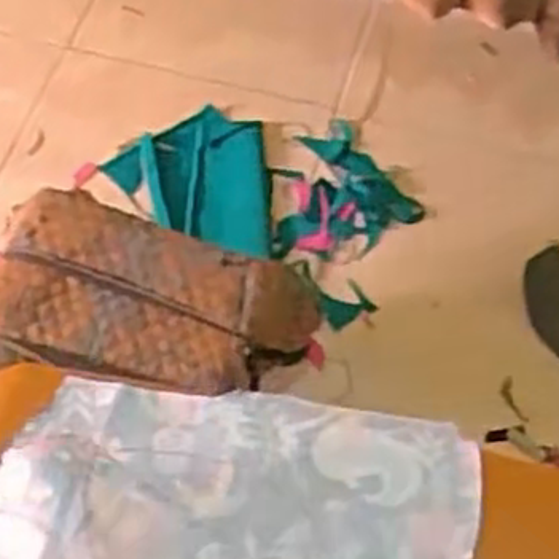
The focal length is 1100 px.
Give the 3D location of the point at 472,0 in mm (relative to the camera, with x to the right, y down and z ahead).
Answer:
(228, -330, 1326)

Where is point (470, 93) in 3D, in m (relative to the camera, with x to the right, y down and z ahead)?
(0.261, -0.255, 1.528)

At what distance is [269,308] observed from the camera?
1.057 metres

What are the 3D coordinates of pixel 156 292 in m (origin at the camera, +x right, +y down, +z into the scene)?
(-0.115, 0.012, 1.030)

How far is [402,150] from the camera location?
147.1 cm

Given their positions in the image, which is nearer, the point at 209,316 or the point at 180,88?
the point at 209,316

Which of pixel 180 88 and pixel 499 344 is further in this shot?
pixel 180 88

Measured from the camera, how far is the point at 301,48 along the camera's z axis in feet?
5.127

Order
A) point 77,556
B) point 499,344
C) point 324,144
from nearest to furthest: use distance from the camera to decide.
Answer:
1. point 77,556
2. point 499,344
3. point 324,144

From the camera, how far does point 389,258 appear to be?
139.3 centimetres

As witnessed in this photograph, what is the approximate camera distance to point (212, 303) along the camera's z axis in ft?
3.422

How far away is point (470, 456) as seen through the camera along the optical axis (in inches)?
17.97

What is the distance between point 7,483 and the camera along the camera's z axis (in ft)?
1.314

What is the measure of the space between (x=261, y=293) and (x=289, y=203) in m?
0.397

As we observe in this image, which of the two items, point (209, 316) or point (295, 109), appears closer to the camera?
point (209, 316)

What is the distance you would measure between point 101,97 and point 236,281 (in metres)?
0.567

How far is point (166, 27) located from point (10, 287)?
2.176 ft

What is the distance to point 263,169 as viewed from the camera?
4.807 feet

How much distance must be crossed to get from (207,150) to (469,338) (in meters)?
0.419

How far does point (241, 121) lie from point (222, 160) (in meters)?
0.079

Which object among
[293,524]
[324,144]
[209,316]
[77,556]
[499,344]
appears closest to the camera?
[77,556]

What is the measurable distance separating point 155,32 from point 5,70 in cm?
21.6

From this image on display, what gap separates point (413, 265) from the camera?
4.534 feet
